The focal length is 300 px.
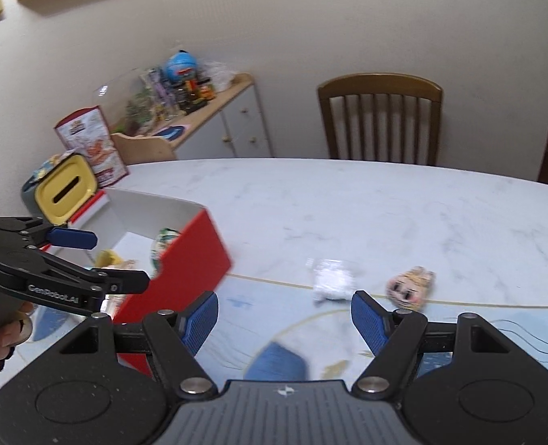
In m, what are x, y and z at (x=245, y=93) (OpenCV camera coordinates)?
(-0.117, -0.510, 1.116)

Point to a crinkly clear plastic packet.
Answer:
[333,280]

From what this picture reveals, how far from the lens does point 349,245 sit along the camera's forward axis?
1.361 feet

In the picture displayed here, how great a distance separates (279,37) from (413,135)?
637 millimetres

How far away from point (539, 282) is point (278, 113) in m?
1.17

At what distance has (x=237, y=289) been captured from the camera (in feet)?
1.31

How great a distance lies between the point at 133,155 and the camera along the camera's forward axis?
81.4cm

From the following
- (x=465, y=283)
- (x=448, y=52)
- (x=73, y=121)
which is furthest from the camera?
(x=448, y=52)

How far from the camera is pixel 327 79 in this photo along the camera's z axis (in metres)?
1.07

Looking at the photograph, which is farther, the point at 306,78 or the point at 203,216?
the point at 306,78

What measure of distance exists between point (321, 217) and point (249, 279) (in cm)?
15.3

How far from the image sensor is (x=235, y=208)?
21.24 inches

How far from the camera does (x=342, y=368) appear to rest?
0.938ft

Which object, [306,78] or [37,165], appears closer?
[37,165]

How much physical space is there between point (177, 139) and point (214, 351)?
64.1cm

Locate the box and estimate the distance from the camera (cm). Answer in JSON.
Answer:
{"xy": [191, 262], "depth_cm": 35.9}

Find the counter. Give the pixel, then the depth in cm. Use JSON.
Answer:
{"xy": [389, 205], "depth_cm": 45.6}

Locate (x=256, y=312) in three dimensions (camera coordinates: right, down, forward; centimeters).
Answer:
(-2.2, 11.2, 36.6)

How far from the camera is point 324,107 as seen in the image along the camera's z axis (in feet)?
3.36

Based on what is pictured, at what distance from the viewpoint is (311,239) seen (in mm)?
441
